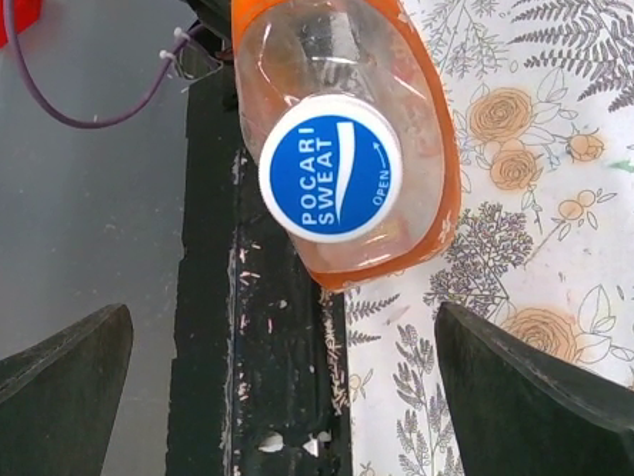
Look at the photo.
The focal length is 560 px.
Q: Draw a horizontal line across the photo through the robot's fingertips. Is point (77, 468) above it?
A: No.
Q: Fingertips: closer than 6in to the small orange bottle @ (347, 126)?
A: yes
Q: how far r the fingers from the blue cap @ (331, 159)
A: 5.3cm, roughly.
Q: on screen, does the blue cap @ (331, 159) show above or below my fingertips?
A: In the picture, the blue cap @ (331, 159) is above the fingertips.
